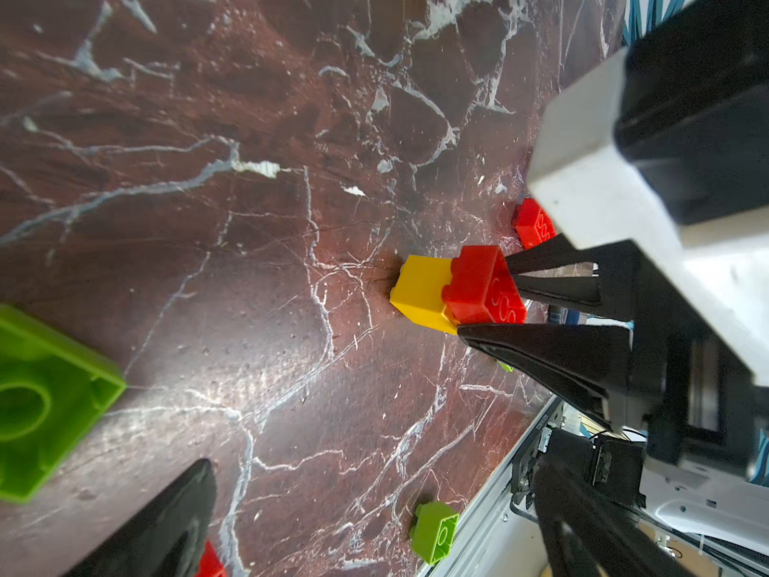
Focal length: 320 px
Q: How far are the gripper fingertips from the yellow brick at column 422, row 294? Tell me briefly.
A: 0.106 m.
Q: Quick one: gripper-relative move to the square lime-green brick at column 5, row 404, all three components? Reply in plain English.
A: About 0.093 m to the left, 0.027 m up and 0.002 m back.
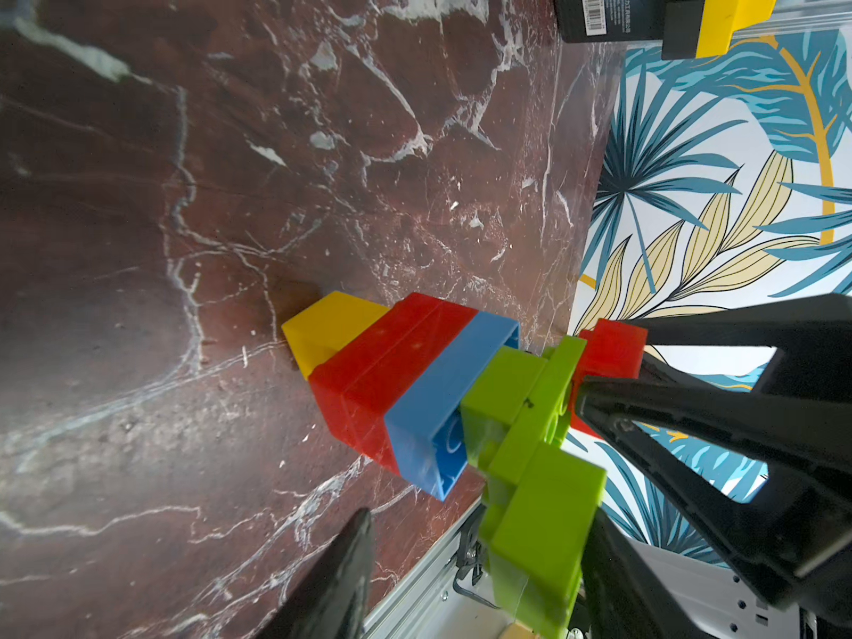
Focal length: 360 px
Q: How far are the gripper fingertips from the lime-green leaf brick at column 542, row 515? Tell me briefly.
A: 0.018 m.
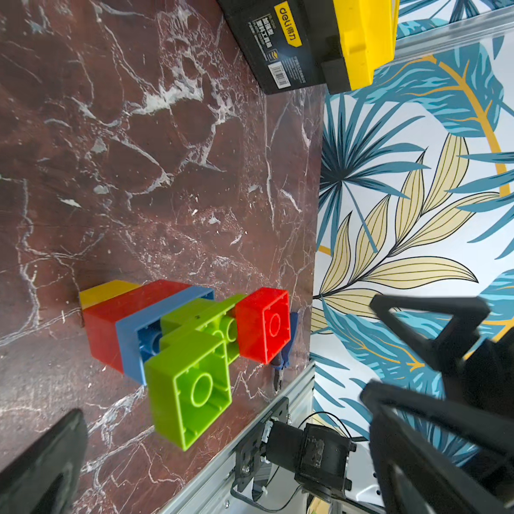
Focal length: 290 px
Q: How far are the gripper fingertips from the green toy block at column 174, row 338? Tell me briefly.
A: 0.054 m.
